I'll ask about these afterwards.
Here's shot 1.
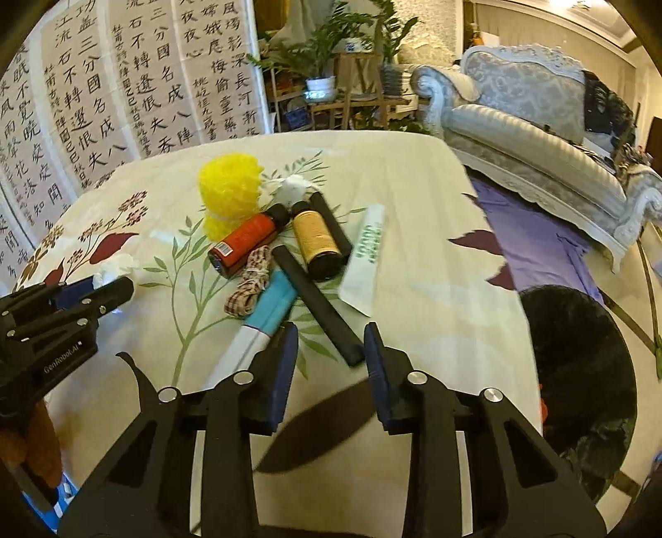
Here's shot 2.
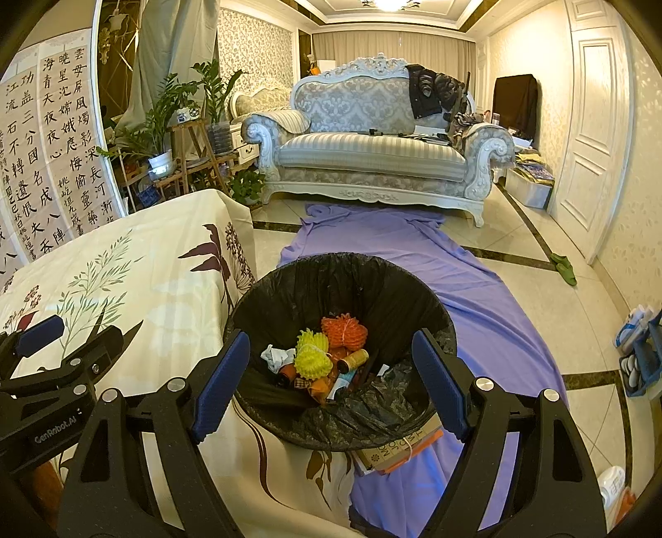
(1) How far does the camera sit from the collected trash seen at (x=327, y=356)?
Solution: The distance between the camera and the collected trash seen at (x=327, y=356) comes out to 35.1 centimeters.
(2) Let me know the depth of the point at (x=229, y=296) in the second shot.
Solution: From the lens, the point at (x=229, y=296) in the second shot is about 31.1 centimeters away.
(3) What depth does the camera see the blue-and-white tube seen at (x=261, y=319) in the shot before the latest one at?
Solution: The blue-and-white tube seen at (x=261, y=319) in the shot before the latest one sits 13.9 centimeters from the camera.
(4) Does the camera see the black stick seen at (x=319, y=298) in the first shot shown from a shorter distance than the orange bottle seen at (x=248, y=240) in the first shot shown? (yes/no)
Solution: yes
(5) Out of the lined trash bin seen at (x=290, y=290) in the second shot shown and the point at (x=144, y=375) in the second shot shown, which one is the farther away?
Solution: Measured from the camera, the farther of the lined trash bin seen at (x=290, y=290) in the second shot shown and the point at (x=144, y=375) in the second shot shown is the lined trash bin seen at (x=290, y=290) in the second shot shown.
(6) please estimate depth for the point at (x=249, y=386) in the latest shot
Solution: The camera is separated from the point at (x=249, y=386) in the latest shot by 24.1 centimeters.
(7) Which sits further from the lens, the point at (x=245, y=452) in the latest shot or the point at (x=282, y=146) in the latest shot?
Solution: When the point at (x=282, y=146) in the latest shot and the point at (x=245, y=452) in the latest shot are compared by camera distance, the farther is the point at (x=282, y=146) in the latest shot.
